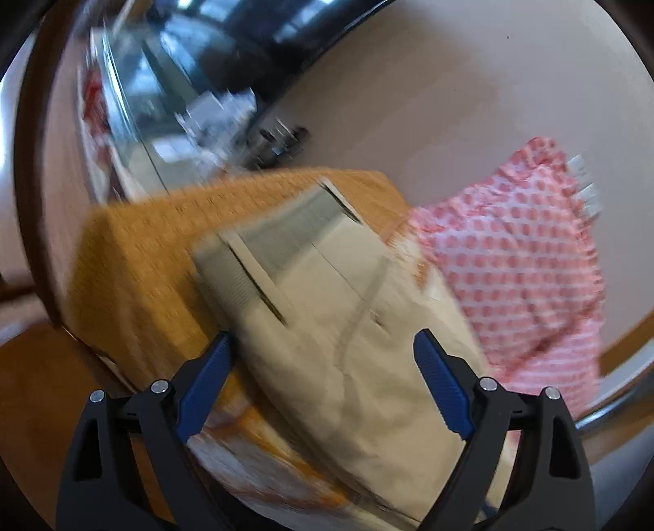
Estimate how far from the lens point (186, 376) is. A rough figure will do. 7 centimetres
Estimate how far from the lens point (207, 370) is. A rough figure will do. 8 centimetres
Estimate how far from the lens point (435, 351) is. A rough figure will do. 9 centimetres
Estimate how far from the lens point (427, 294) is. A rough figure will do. 35 centimetres
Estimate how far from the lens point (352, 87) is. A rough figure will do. 56 centimetres
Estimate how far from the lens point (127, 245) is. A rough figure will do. 9 centimetres
